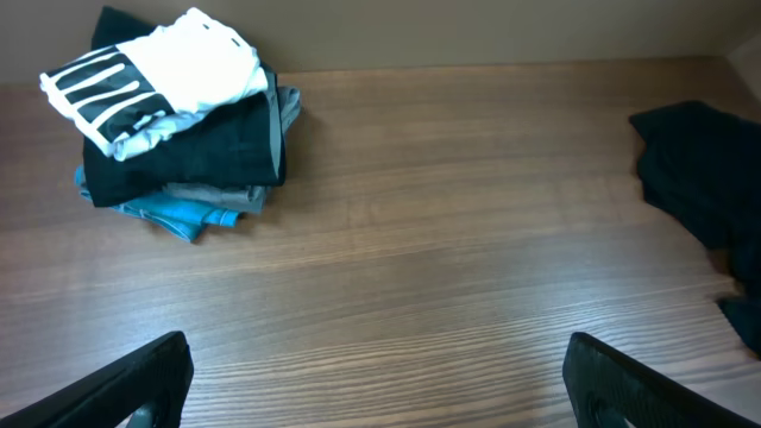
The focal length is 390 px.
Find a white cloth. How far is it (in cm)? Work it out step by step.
Pixel: (146, 85)
Edges: (74, 121), (247, 43)
Span in pixels = √((247 − 74)² + (121 − 43)²) = 190 px
Actual span ≈ 21.9 cm
Distance from the camera = focal length × actual span / span in pixels = 390 × 21.9 / 190 = 45.0 cm
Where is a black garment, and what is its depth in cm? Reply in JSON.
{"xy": [215, 155], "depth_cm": 47.7}
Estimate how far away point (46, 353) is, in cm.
48.1
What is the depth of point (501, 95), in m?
0.759
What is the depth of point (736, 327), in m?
0.610
